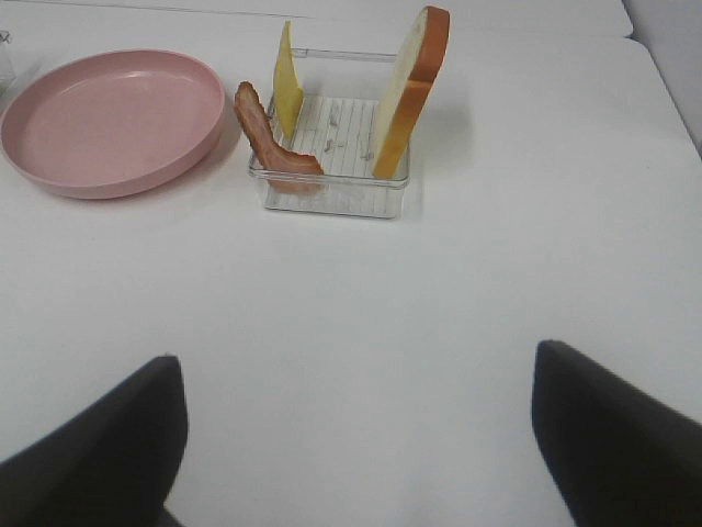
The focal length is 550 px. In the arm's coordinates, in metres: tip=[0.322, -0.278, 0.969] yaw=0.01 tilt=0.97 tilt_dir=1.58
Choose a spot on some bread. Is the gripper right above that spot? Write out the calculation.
Bread: pixel (420, 57)
Spot straight below the gripper: below the picture
Error right in the picture ≈ 0.060 m
Error up in the picture ≈ 0.310 m
Picture right, in the arm's axes = (cos(yaw), sin(yaw)) = (cos(0.01), sin(0.01)) = (1.000, 0.010)
Picture up, in the arm's axes = (-sin(yaw), cos(yaw)) = (-0.010, 1.000)
Move = error right × picture right + error up × picture up = 0.060 × (1.000, 0.010) + 0.310 × (-0.010, 1.000) = (0.057, 0.311) m
New position = tip + move = (0.322, -0.278) + (0.057, 0.311) = (0.379, 0.033) m
Length of the move = √(0.057² + 0.311²) = 0.316 m
Lined up (within 0.02 m)? 0.316 ≥ 0.02, so no
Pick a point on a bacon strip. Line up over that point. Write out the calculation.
Bacon strip: pixel (271, 154)
Spot straight below the gripper: below the picture
Error right in the picture ≈ -0.059 m
Error up in the picture ≈ 0.281 m
Picture right, in the arm's axes = (cos(yaw), sin(yaw)) = (cos(0.01), sin(0.01)) = (1.000, 0.010)
Picture up, in the arm's axes = (-sin(yaw), cos(yaw)) = (-0.010, 1.000)
Move = error right × picture right + error up × picture up = -0.059 × (1.000, 0.010) + 0.281 × (-0.010, 1.000) = (-0.062, 0.280) m
New position = tip + move = (0.322, -0.278) + (-0.062, 0.280) = (0.260, 0.002) m
Length of the move = √((-0.062)² + 0.280²) = 0.287 m
Lined up before moving (within 0.02 m)? 0.287 ≥ 0.02, so no
